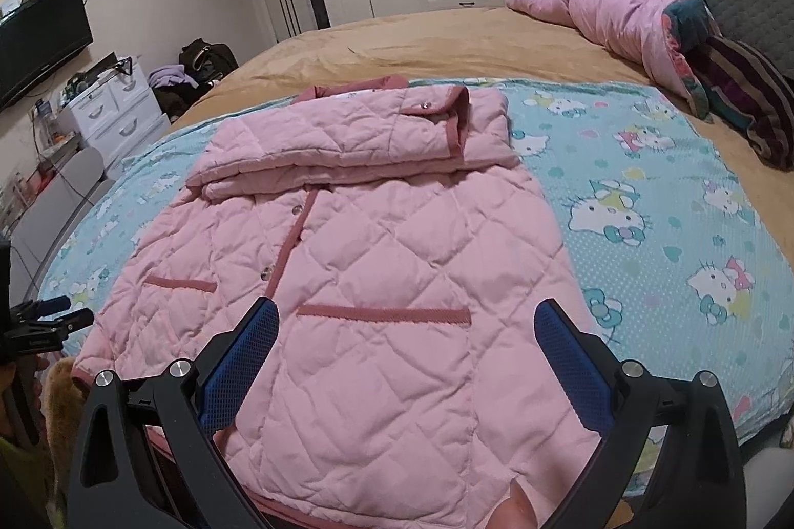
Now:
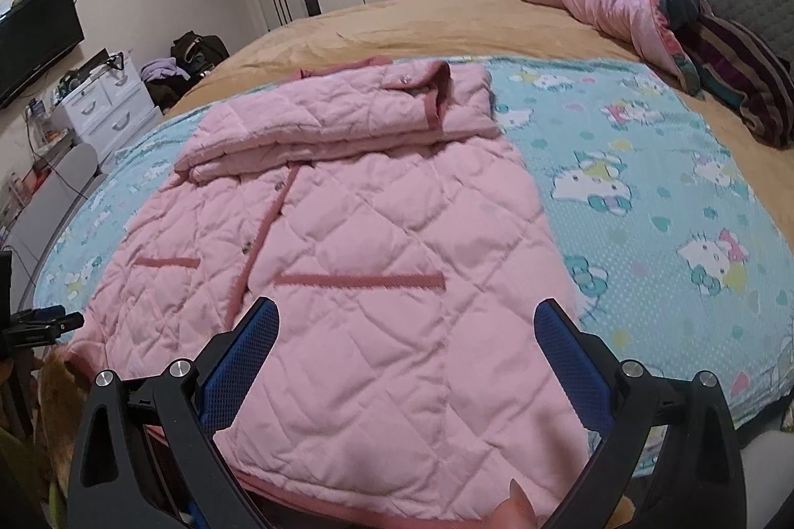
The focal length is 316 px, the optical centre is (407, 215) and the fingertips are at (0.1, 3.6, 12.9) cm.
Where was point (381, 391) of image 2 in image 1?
[411, 424]
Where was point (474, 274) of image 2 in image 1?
[499, 309]
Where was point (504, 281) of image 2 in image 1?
[527, 317]
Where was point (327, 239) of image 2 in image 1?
[350, 269]
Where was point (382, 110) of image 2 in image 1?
[403, 136]
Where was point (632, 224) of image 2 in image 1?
[645, 254]
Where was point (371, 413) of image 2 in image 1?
[401, 444]
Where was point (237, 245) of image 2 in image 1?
[255, 270]
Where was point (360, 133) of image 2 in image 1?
[381, 160]
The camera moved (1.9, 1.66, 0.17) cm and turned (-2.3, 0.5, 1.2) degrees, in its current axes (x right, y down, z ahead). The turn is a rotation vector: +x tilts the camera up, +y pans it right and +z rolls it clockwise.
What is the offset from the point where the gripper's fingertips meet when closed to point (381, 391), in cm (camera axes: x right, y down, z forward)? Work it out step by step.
In image 1: (411, 424)
Lens distortion: too large to triangulate
Estimated depth ≈ 16.6 cm
Right of the camera ≈ -1.5 cm
Down from the camera ≈ 10.5 cm
Offset = (right, down, depth) − fingertips = (-1.5, 10.5, 16.6) − (0.1, 3.6, 12.9) = (-1.6, 6.9, 3.7) cm
Between the fingers? no
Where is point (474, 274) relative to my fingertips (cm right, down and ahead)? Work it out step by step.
In image 1: (499, 309)
Lens distortion: too large to triangulate
Estimated depth ≈ 21.5 cm
Right of the camera ≈ 4.7 cm
Down from the camera ≈ 4.1 cm
Offset = (right, down, depth) − fingertips = (4.7, 4.1, 21.5) − (0.1, 3.6, 12.9) = (4.6, 0.5, 8.6) cm
Between the fingers? no
